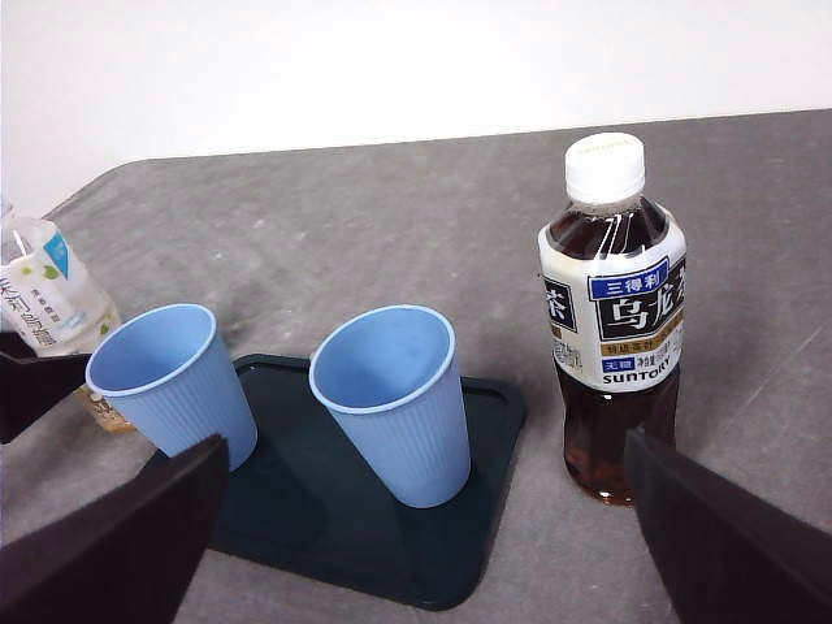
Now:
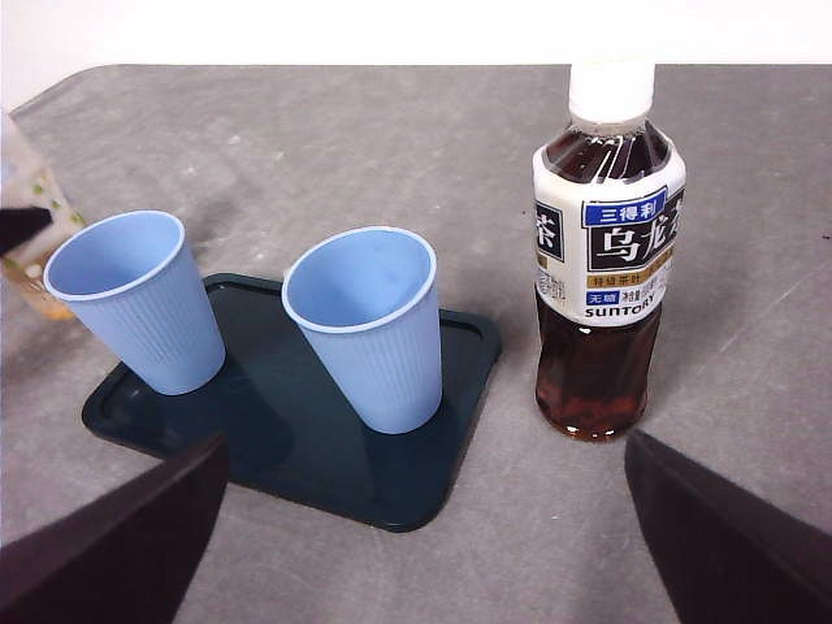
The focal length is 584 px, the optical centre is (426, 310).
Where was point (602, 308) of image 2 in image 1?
[619, 375]
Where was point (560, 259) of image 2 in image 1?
[573, 329]
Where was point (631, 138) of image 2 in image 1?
[628, 215]
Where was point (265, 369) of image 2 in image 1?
[297, 448]
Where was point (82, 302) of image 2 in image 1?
[122, 397]
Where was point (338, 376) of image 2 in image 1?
[367, 454]
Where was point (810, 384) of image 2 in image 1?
out of view
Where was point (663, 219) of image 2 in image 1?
[668, 286]
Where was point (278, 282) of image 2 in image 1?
[306, 361]
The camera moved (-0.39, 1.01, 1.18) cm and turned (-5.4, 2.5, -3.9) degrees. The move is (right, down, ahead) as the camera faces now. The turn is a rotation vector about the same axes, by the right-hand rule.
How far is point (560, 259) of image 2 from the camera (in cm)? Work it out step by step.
In image 1: (573, 329)
Lens distortion: small
With the camera's turn undone = (573, 329) rotated by (5.4, -2.5, 3.9) degrees = (547, 283)
Shift in y = 283 - 259 = 24 px
Pixels from centre = 283 - 310 = -27 px
Depth = (focal length * move down - pixels from centre * move ahead) / shift = (584 * 1.01 - (-27) * 1.18) / 24 = (589.84 - (-31.86)) / 24 = 621.7 / 24 = 25.9 cm
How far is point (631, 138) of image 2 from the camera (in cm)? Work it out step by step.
In image 1: (628, 215)
Lens distortion: small
With the camera's turn undone = (628, 215) rotated by (5.4, -2.5, 3.9) degrees = (611, 173)
Shift in y = 173 - 138 = 35 px
Pixels from centre = 173 - 310 = -137 px
Depth = (focal length * move down - pixels from centre * move ahead) / shift = (584 * 1.01 - (-137) * 1.18) / 35 = (589.84 - (-161.66)) / 35 = 751.5 / 35 = 21.5 cm
